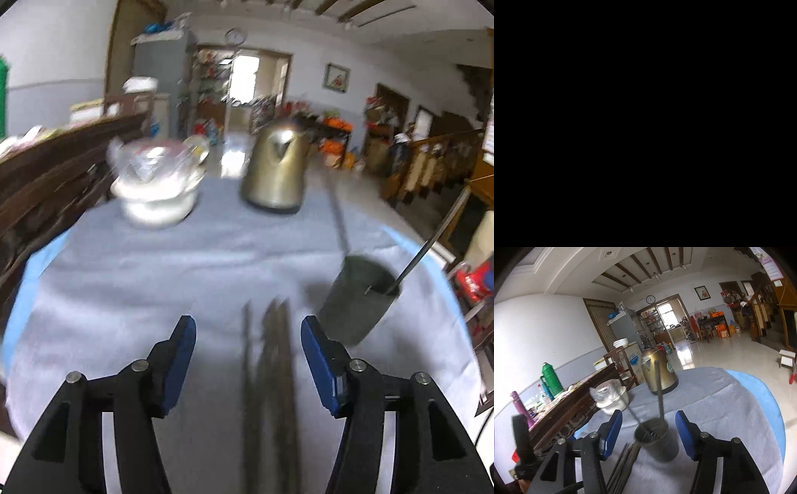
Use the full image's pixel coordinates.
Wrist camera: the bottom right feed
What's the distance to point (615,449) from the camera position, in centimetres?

About 33.8 cm

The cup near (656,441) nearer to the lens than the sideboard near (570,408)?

Yes

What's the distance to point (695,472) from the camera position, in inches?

About 6.8 in

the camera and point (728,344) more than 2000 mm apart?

Yes

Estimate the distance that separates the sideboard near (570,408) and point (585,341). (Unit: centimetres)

About 188.2 cm

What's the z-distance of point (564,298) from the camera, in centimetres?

About 152.1 cm

